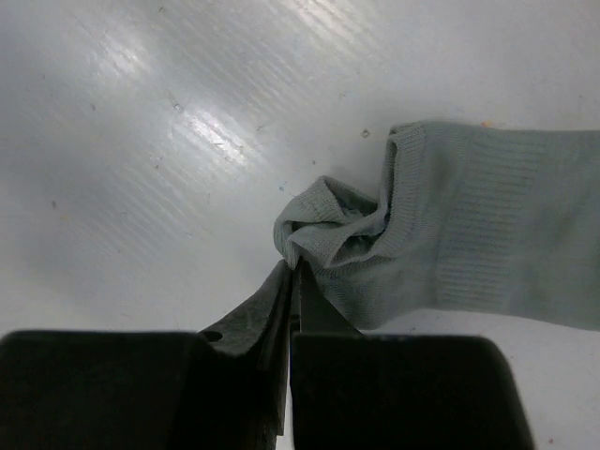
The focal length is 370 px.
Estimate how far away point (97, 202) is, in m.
0.164
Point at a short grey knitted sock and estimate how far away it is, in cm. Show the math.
Position in the image: (482, 222)
Edges: (436, 308), (437, 123)
Span in pixels = sqrt((437 - 436)**2 + (308 - 123)**2) = 185 px
True span ~ 7.6 cm
Depth = focal length * true span / span in pixels = 370 * 7.6 / 185 = 15.2 cm
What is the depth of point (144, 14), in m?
0.135
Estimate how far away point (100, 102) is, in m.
0.148
